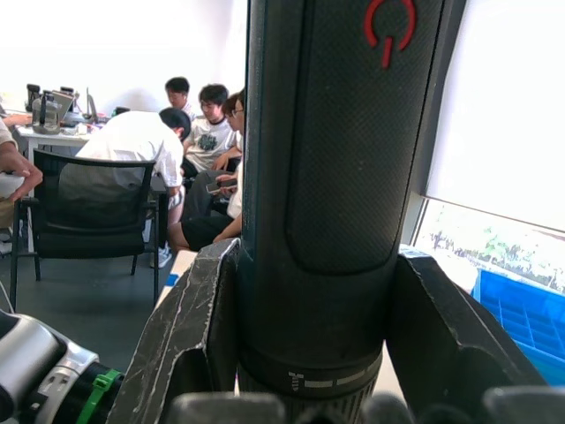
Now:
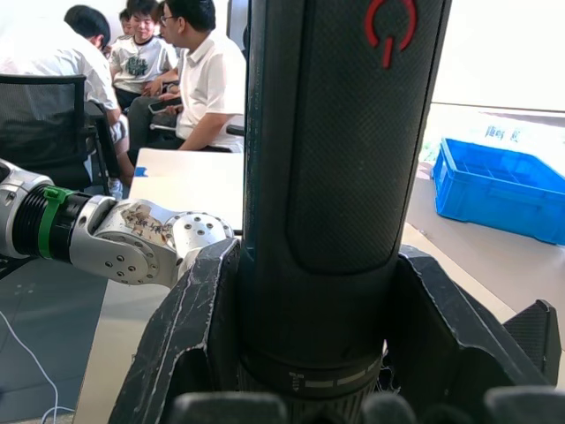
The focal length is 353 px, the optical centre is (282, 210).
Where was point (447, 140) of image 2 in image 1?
[482, 272]
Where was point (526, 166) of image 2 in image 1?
out of view
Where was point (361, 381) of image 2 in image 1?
on the gripper
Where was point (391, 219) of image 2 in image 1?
on the gripper
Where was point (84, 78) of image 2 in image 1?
[154, 163]
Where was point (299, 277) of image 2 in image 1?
on the gripper
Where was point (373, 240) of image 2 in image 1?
on the gripper
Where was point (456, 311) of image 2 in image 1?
on the gripper
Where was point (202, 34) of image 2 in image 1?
hidden
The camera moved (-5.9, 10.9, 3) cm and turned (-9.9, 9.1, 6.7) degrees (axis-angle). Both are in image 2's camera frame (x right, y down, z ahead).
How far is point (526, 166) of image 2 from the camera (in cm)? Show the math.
In image 1: out of view, so can't triangulate
Depth by eye ≈ 71.5 cm
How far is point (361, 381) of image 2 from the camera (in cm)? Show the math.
In image 1: it moves with the camera, so can't triangulate
Depth by eye ≈ 8.2 cm
